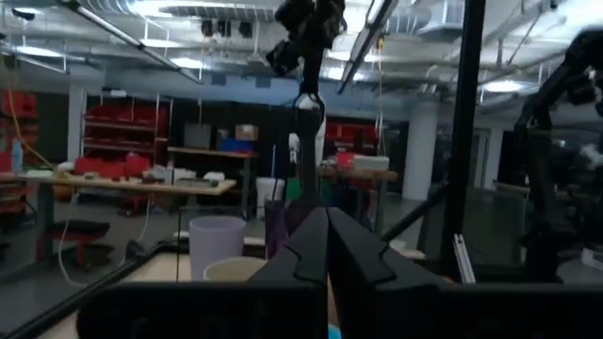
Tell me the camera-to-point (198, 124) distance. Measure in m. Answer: 4.92 m.
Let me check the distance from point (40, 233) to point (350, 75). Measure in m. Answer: 4.47 m.
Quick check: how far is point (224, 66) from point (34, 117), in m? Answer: 2.61 m.
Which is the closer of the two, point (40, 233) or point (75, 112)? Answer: Point (40, 233).
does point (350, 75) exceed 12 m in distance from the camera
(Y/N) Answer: N.
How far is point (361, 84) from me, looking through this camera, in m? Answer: 5.24 m.
